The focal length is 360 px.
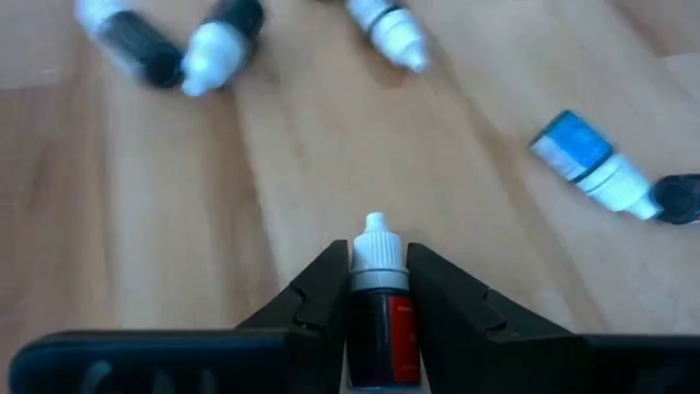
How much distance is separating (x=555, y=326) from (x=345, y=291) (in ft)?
0.138

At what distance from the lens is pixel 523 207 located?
13.4 centimetres

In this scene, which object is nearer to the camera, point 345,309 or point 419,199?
point 345,309

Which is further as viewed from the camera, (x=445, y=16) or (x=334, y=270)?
(x=445, y=16)

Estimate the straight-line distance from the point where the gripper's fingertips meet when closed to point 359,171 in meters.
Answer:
0.037

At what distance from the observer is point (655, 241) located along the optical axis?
0.136 meters

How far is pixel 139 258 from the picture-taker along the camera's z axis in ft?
0.341

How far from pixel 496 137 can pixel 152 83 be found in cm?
13.4

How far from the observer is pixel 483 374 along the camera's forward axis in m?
0.061

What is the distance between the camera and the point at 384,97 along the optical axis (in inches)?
5.85

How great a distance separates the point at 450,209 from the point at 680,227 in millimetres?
98

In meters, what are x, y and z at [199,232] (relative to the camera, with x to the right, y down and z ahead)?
(-0.048, 0.010, 0.110)

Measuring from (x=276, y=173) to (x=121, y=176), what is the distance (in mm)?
49

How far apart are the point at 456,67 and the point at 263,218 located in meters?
0.114

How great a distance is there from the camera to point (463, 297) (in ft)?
0.234

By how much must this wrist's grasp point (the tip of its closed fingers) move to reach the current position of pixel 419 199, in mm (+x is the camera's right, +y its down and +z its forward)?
(14, -19, 19)

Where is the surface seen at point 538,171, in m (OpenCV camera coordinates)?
(0.076, -0.012, 0.143)

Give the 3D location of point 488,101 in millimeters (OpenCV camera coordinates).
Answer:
(61, -44, 158)

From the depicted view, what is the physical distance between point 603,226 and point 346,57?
125 millimetres

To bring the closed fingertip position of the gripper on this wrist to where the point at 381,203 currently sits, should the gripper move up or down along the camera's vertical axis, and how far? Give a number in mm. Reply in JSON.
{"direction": "up", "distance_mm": 18}

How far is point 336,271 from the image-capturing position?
0.271 feet

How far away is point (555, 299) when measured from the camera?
119mm

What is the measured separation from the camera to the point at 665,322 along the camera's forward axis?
0.397 feet

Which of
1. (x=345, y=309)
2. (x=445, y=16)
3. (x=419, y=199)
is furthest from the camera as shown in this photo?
(x=445, y=16)

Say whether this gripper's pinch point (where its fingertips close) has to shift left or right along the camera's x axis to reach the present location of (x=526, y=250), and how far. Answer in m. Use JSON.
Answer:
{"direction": "right", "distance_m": 0.052}

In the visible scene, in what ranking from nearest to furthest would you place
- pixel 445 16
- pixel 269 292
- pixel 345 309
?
pixel 345 309 < pixel 269 292 < pixel 445 16
